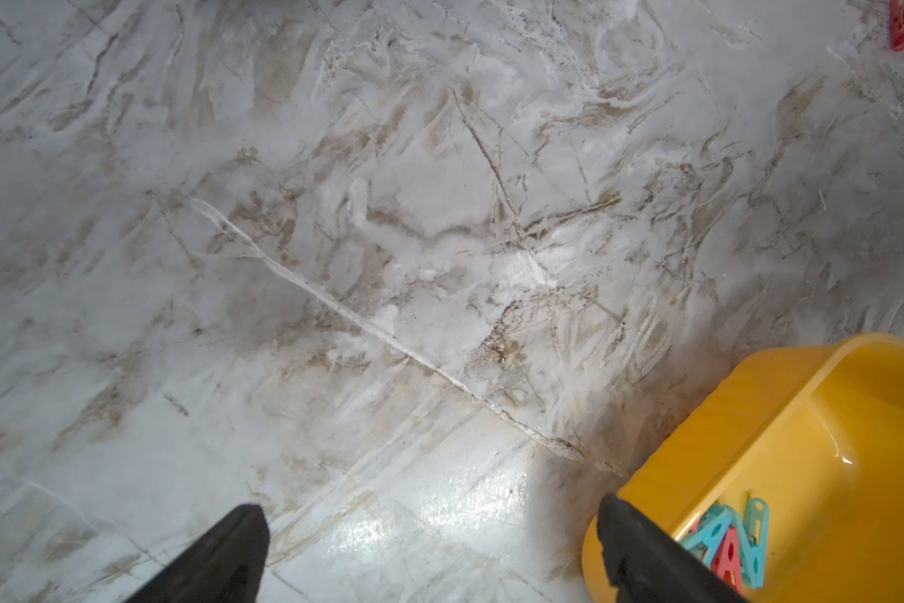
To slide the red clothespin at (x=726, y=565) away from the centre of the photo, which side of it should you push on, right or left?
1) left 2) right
1)
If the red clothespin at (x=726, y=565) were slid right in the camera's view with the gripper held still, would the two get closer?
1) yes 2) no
2)
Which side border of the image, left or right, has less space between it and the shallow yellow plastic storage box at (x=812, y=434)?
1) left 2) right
2)
